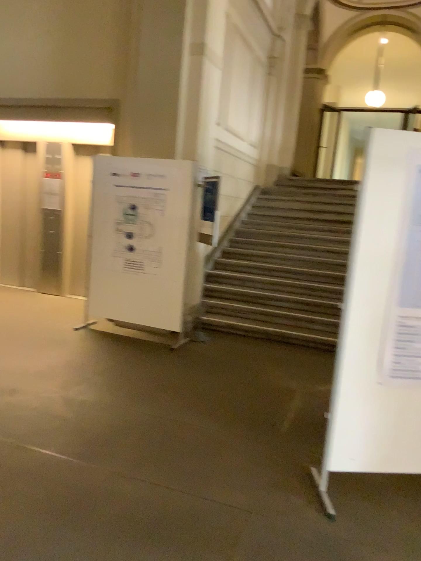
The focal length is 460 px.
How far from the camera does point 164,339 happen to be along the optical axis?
4949mm

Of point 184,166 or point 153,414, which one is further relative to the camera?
point 184,166

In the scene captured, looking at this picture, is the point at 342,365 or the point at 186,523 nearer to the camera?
the point at 186,523

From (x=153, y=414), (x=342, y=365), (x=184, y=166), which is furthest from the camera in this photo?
(x=184, y=166)

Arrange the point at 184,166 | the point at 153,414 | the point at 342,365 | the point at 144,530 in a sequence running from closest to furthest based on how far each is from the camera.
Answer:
the point at 144,530
the point at 342,365
the point at 153,414
the point at 184,166

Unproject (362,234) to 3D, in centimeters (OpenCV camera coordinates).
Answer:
(76, -22, 234)

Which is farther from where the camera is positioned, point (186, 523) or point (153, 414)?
point (153, 414)

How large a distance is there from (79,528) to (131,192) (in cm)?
352

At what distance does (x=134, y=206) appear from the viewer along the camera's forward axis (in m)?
4.98

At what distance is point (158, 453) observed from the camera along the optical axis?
2783mm

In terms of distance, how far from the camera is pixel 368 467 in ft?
8.36

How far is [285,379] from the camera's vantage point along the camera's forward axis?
13.8 ft

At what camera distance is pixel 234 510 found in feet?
7.64

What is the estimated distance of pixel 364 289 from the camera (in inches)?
93.8

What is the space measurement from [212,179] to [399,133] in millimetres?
2820

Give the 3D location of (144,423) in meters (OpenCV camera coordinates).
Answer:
(-0.45, 0.98, 3.14)

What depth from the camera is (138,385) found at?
376 cm

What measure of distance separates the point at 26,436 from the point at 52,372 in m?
1.05

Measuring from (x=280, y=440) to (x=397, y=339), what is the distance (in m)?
1.12

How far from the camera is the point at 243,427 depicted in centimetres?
322

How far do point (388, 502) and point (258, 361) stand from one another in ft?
7.22

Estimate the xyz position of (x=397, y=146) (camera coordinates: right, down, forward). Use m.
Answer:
(0.91, -0.65, 2.28)

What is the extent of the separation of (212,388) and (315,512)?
5.28ft
